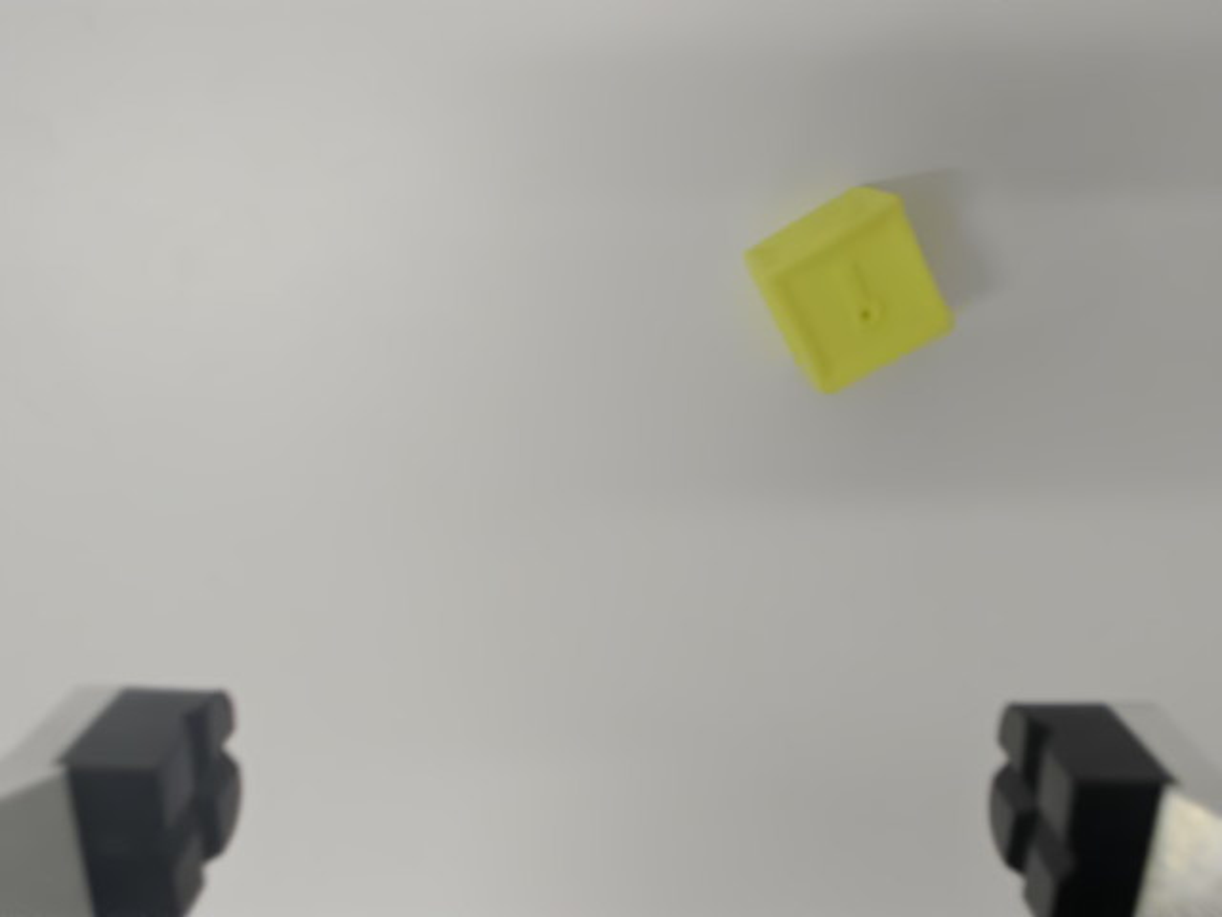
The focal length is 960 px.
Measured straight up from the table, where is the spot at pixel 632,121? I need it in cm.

About 0.0 centimetres.

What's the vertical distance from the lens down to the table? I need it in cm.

About 40.5 centimetres.

